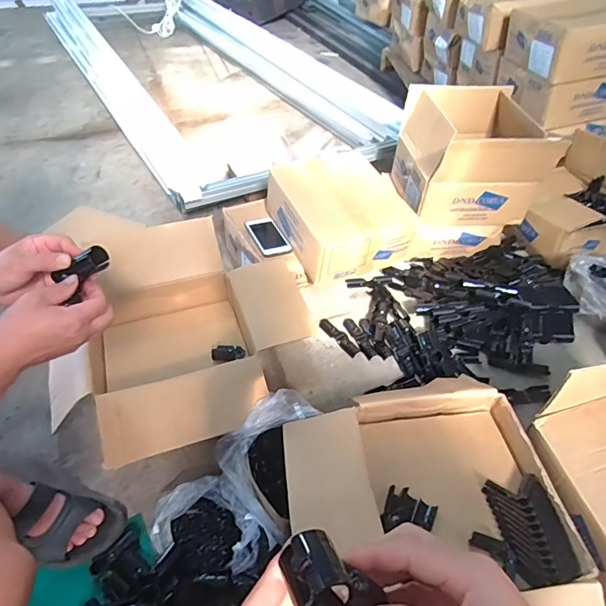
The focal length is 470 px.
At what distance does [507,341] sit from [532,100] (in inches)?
30.10

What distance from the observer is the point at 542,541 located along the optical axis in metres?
0.709

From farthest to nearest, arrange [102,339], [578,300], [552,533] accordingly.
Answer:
[578,300]
[102,339]
[552,533]

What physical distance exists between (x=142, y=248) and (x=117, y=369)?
28.5cm

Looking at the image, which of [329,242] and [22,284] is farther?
[329,242]

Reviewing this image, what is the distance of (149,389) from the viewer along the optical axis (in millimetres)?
862

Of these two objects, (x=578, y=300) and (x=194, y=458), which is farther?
(x=578, y=300)

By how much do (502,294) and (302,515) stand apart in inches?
29.16

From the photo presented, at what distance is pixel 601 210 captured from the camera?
4.372 feet

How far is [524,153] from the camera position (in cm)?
112.1

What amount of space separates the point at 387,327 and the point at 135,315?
0.590 metres

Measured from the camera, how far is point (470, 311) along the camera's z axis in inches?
44.22

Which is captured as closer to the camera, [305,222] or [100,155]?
[305,222]

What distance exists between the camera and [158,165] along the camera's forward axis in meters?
1.628

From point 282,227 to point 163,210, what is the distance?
1.712 ft

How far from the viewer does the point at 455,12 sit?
1630 mm

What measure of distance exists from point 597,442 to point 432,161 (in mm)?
727

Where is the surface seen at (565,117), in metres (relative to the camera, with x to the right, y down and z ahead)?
(0.760, -0.537, 1.369)

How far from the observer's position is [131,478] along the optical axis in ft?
2.932

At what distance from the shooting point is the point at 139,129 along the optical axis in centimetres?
172.9

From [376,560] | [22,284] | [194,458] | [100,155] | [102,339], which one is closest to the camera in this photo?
[376,560]

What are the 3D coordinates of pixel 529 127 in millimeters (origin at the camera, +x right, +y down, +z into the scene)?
(587, -454, 1228)

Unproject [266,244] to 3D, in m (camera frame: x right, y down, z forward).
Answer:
(-0.098, -0.157, 1.278)
